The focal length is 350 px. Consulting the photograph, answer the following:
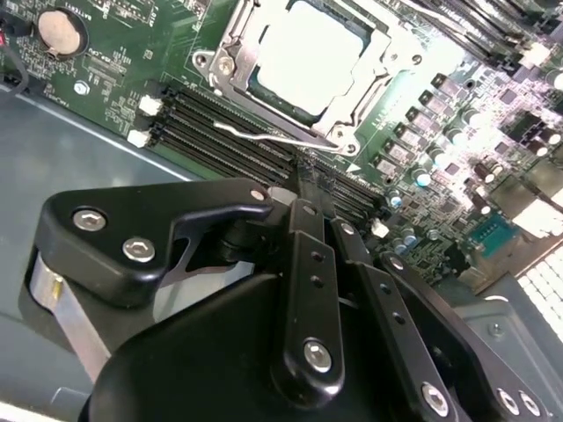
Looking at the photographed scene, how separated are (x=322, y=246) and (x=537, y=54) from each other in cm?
14.2

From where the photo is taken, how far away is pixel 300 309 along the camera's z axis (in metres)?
0.071

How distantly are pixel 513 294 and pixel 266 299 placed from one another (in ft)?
0.596

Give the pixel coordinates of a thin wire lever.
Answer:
[263, 137]

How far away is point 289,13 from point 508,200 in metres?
0.157

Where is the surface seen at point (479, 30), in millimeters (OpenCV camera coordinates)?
(95, -85, 163)

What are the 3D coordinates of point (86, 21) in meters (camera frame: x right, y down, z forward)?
(-0.097, -0.094, 0.172)

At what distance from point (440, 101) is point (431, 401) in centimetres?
15.5

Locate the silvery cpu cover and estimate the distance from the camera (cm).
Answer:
[230,40], 16.8 cm

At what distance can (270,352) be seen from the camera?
0.066 metres

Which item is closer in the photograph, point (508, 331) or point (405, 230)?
point (508, 331)

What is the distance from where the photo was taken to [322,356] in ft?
0.207

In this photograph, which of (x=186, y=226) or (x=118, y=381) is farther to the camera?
(x=186, y=226)

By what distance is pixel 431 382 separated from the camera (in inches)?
2.65

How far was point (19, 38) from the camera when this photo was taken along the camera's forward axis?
0.179m

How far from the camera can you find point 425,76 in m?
0.178

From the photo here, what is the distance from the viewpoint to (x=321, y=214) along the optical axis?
0.402 feet

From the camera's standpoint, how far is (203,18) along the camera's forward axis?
0.169 m

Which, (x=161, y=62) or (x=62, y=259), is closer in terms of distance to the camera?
(x=62, y=259)
